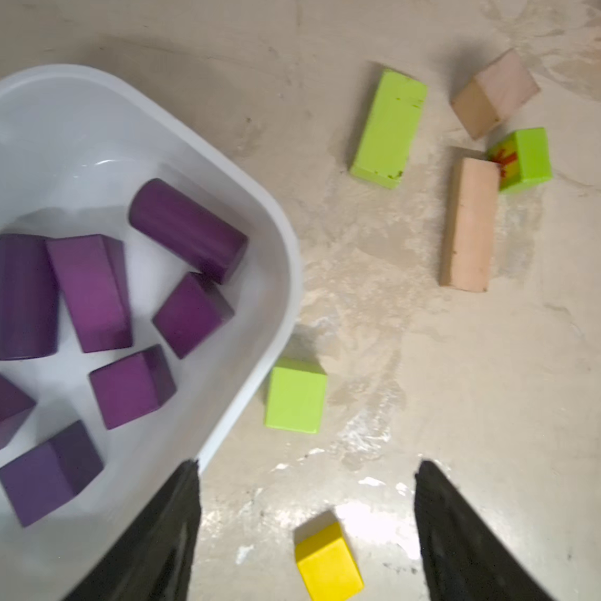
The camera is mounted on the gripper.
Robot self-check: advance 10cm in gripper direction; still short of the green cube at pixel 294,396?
No
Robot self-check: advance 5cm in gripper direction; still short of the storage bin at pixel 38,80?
Yes
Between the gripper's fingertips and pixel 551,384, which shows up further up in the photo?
In the photo, pixel 551,384 appears further up.
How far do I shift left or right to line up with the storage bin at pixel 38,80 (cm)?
That's 11.2cm to the left.
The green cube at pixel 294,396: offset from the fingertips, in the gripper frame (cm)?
You'd move 0.8cm to the left, 4.7cm down and 7.5cm forward.
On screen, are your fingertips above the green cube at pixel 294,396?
No.
